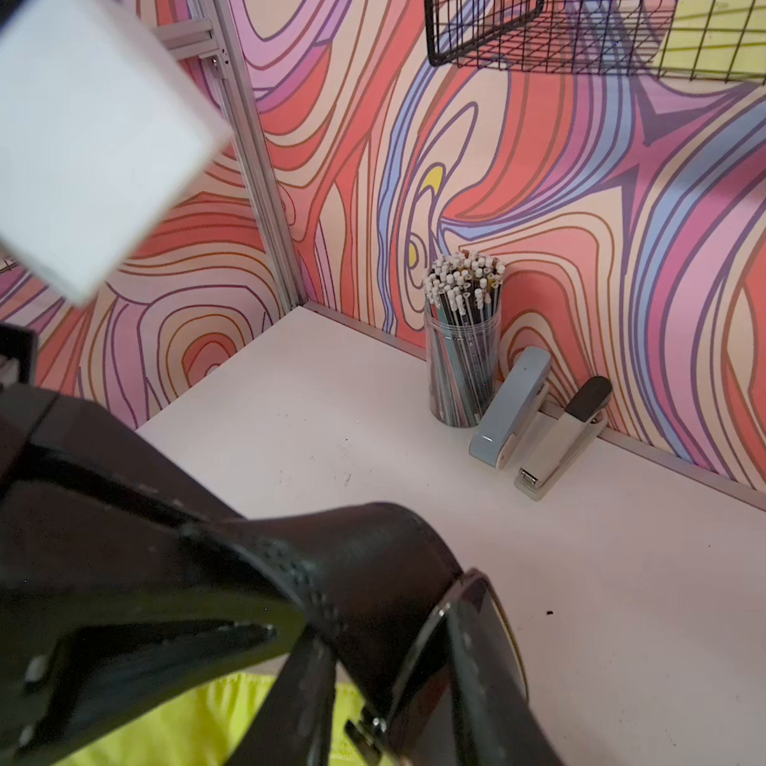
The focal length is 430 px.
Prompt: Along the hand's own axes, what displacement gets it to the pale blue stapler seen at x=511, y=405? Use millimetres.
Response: right 129 millimetres, down 155 millimetres and forward 371 millimetres

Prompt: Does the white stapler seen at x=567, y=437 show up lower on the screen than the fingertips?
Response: no

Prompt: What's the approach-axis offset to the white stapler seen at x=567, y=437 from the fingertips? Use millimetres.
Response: roughly 337 millimetres

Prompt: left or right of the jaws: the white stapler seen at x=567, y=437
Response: right

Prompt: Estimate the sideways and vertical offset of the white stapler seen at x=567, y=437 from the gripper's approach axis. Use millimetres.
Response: right 185 millimetres and down 175 millimetres

